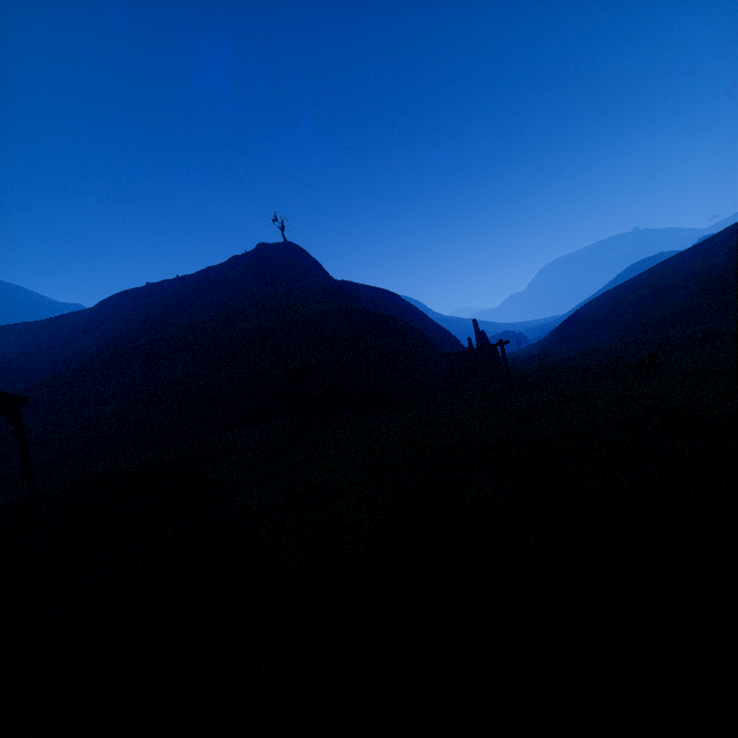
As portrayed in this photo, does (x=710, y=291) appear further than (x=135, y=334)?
No

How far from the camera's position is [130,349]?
28.3 metres

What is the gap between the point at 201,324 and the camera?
31062 mm

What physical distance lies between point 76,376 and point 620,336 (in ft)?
138

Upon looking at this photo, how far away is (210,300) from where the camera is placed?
3938cm

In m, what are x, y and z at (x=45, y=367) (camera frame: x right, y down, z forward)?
(-31.42, -0.17, 35.84)

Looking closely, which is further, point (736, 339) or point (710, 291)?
point (710, 291)

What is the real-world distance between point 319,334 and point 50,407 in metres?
19.1

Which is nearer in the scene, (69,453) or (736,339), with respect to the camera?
(736,339)

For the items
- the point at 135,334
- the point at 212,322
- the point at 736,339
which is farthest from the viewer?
the point at 135,334

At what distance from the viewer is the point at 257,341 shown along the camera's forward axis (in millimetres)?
23719

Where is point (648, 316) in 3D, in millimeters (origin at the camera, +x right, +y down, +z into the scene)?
(21420, -4019, 28266)

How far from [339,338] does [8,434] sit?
20136 millimetres

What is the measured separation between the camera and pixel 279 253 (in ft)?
150

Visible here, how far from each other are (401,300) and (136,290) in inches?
1413

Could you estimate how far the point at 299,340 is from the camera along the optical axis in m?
22.7

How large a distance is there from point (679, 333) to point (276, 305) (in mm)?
28178

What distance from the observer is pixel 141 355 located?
1056 inches

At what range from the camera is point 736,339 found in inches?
618

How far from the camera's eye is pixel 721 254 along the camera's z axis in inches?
1410

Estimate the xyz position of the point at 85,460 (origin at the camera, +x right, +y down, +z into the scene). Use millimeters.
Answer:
(-12683, 4107, 16531)

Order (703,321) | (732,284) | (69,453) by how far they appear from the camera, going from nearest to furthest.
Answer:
(69,453), (703,321), (732,284)

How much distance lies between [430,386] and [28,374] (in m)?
38.8
